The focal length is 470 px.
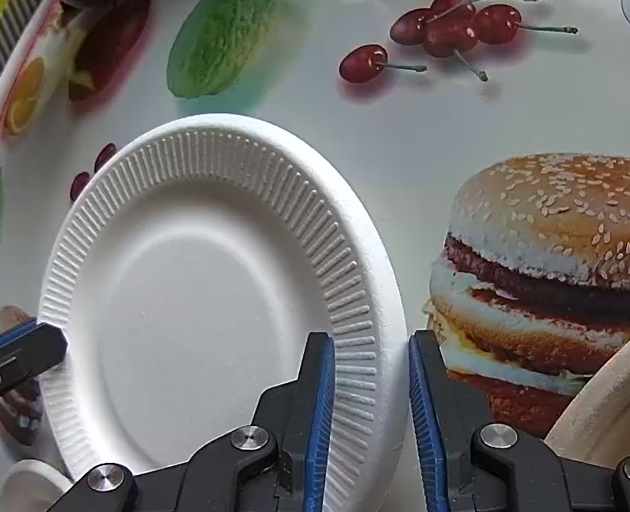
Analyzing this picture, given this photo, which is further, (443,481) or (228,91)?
(228,91)

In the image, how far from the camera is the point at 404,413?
0.397ft

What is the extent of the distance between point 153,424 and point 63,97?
237mm

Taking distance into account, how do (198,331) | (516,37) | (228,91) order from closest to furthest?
(516,37) → (198,331) → (228,91)

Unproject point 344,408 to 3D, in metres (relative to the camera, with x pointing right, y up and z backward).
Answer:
(0.008, -0.043, -0.128)

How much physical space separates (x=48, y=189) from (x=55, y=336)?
124mm

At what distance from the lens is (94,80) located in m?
0.266

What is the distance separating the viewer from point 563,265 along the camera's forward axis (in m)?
0.119

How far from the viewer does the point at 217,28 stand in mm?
214

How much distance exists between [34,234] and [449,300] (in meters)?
0.253

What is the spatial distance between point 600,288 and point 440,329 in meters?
0.048

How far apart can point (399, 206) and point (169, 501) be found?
11.0 cm

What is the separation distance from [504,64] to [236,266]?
0.114 metres

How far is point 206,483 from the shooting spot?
6.8 cm

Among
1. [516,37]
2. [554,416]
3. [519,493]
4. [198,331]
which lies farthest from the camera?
[198,331]

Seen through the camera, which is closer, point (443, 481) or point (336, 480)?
point (443, 481)

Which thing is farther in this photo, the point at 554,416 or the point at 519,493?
the point at 554,416

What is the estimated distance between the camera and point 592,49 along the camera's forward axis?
12.4 cm

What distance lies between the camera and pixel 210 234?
16.7 cm

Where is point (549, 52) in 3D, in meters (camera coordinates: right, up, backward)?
(0.077, 0.067, -0.132)

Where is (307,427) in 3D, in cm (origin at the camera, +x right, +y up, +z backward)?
(-0.2, -3.2, -8.5)

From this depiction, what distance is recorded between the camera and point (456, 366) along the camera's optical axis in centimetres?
12.8

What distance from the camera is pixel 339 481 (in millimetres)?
124
